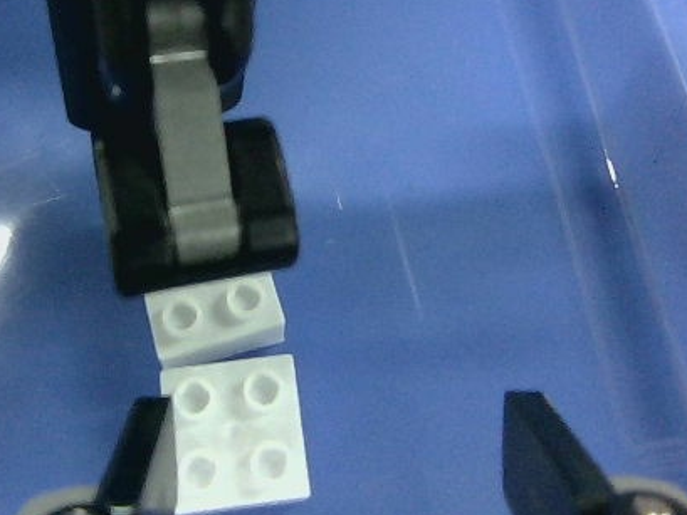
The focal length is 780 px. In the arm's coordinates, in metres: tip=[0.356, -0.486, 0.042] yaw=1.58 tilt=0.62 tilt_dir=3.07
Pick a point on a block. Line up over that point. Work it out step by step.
Block: at (239, 443)
Where the gripper would land: (319, 462)
Error right in the picture ≈ -0.020 m
Error up in the picture ≈ 0.002 m
Picture right, in the arm's axes = (cos(yaw), sin(yaw)) = (cos(1.58), sin(1.58)) = (-0.009, 1.000)
Picture up, in the arm's axes = (-sin(yaw), cos(yaw)) = (-1.000, -0.009)
Move = error right × picture right + error up × picture up = -0.020 × (-0.009, 1.000) + 0.002 × (-1.000, -0.009) = (-0.002, -0.020) m
New position = tip + move = (0.356, -0.486) + (-0.002, -0.020) = (0.354, -0.506) m
Distance to move = √((-0.002)² + (-0.020)²) = 0.02010 m
Lined up before moving (within 0.02 m)? 0.02010 ≥ 0.02, so no
